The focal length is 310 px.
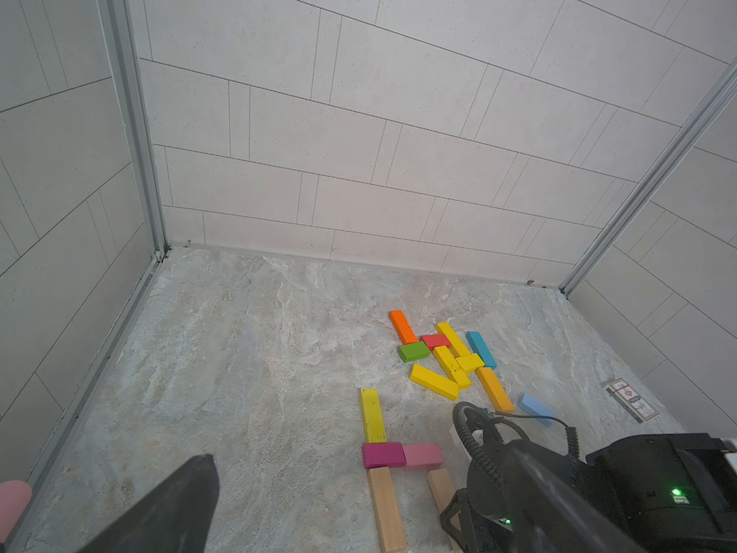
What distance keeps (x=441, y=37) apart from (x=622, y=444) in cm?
62.0

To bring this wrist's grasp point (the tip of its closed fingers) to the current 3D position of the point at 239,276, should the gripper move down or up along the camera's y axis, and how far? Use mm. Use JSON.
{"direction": "up", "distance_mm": 52}

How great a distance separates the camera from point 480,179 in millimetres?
742

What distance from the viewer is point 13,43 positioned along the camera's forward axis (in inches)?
12.77

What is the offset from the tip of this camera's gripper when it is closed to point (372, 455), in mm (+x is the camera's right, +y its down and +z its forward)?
(7, 181, 330)

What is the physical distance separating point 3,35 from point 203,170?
318 mm

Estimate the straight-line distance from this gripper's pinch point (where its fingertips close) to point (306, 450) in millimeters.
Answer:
375

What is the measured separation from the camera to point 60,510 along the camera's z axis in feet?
1.011

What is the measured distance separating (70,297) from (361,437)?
456mm

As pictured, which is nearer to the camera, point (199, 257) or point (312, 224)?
point (199, 257)

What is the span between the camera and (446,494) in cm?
41.8

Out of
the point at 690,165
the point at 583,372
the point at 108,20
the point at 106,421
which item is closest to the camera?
the point at 106,421

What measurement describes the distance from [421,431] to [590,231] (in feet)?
2.479

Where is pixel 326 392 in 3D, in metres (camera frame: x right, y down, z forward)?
(-0.069, 0.177, 0.488)

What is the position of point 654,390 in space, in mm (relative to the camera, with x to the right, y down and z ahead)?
(693, 259, 750)

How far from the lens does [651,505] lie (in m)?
0.205

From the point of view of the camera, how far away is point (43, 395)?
14.81 inches

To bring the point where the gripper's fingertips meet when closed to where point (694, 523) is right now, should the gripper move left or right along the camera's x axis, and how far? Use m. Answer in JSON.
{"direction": "right", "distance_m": 0.203}

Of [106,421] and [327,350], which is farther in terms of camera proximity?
[327,350]

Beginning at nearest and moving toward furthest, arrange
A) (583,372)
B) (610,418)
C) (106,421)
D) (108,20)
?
(106,421), (108,20), (610,418), (583,372)

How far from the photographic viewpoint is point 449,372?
0.574 meters

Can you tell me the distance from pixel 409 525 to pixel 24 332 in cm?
51.4

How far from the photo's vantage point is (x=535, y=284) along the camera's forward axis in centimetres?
96.7

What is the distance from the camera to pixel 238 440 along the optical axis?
40.3cm

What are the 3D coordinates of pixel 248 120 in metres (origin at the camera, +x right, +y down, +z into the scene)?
(-0.229, -0.275, 0.593)

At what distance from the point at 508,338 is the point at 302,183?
56.9cm

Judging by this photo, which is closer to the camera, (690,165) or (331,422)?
(331,422)
